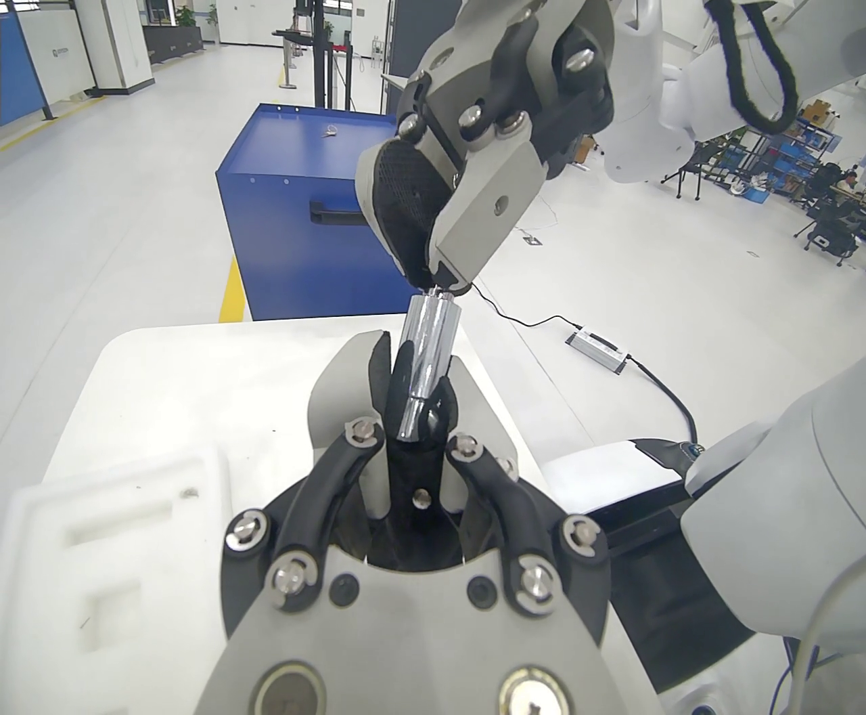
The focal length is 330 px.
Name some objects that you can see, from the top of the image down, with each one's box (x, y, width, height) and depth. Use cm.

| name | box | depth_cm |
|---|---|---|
| blue metal cabinet | [216, 104, 200, 216] | 56.2 |
| silver power adapter | [566, 326, 62, 48] | 158.0 |

